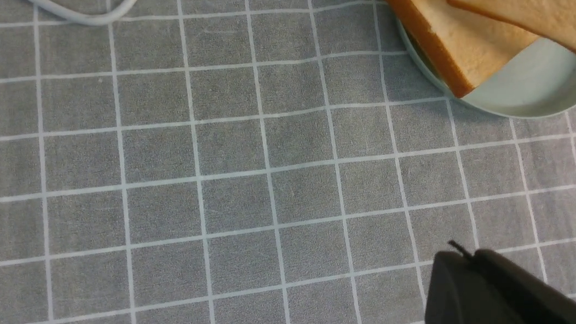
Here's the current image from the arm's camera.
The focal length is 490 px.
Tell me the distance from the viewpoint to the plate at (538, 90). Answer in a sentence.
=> In this image, the depth of the plate at (538, 90) is roughly 0.404 meters.
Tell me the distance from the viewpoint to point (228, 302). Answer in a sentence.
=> In this image, the depth of point (228, 302) is roughly 0.314 meters.
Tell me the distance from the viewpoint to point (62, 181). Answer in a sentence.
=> In this image, the depth of point (62, 181) is roughly 0.305 meters.
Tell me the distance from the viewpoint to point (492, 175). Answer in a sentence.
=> In this image, the depth of point (492, 175) is roughly 0.383 meters.
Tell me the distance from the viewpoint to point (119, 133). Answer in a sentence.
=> In this image, the depth of point (119, 133) is roughly 0.319 meters.
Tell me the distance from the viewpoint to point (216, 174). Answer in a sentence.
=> In this image, the depth of point (216, 174) is roughly 0.329 meters.
